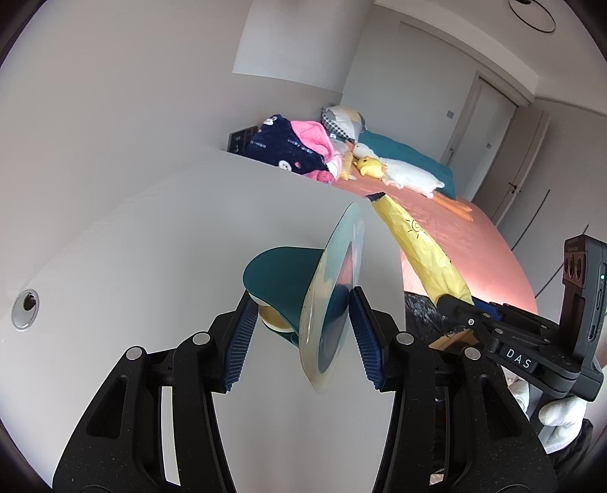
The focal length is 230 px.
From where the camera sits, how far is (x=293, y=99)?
976 millimetres

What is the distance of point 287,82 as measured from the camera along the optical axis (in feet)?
2.648

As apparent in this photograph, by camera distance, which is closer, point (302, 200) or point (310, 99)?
point (302, 200)

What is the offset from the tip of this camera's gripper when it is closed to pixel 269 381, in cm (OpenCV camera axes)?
(-3.4, 10.1, 6.5)

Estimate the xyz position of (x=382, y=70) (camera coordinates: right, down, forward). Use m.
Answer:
(0.962, -2.105, 2.206)

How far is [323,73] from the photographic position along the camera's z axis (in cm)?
126.2

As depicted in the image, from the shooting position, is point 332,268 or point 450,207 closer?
point 332,268

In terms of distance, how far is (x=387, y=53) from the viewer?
2048mm

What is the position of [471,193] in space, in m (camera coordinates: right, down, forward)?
(3.074, -0.872, 3.446)

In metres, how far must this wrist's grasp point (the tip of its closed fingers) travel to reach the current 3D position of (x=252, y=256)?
0.201

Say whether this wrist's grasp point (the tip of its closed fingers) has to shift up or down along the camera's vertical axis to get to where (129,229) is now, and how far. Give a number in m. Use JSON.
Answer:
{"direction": "up", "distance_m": 0.053}

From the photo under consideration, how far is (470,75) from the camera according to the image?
1.872 metres

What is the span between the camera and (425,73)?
2.081 meters

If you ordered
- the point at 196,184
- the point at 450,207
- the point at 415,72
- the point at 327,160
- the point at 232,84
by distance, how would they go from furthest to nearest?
the point at 415,72 → the point at 450,207 → the point at 327,160 → the point at 232,84 → the point at 196,184

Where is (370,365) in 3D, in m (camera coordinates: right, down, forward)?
(0.025, 0.046, 0.076)

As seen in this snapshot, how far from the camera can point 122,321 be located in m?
0.185

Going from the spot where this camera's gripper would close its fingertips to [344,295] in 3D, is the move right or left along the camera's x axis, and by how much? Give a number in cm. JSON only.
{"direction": "right", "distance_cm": 1.9}

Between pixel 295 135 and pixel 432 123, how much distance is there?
2.742 meters

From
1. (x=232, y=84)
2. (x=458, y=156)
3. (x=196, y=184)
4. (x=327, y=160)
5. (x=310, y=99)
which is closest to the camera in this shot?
(x=196, y=184)

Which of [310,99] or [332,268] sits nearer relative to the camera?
[332,268]

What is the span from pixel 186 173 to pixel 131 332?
36.7 centimetres

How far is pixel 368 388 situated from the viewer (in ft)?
0.691

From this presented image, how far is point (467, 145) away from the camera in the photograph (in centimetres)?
325.0

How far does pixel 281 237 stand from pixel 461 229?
60.23 inches

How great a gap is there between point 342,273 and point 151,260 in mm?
267

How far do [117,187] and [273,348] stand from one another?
35.8cm

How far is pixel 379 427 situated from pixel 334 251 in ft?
0.698
